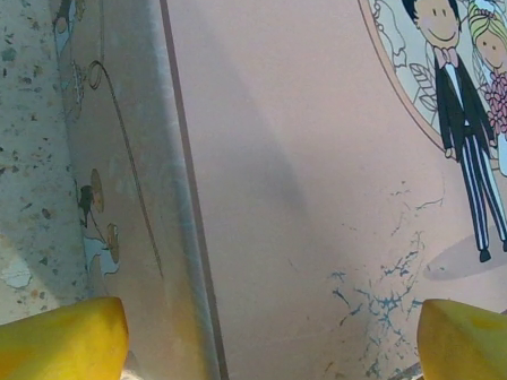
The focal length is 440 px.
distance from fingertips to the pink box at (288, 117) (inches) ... 1.8
